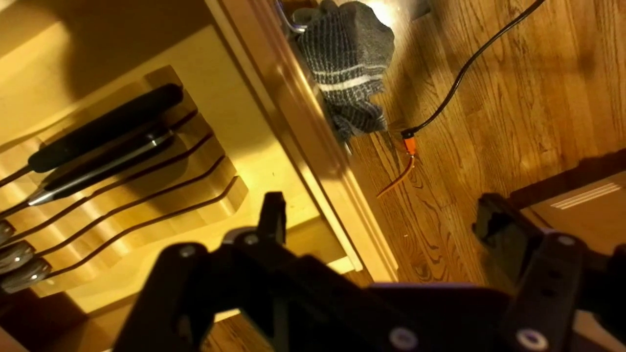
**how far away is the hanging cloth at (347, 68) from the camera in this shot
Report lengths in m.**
about 0.256 metres

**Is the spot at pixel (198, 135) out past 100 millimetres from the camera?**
yes

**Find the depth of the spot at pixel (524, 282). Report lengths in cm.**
about 9.0 centimetres

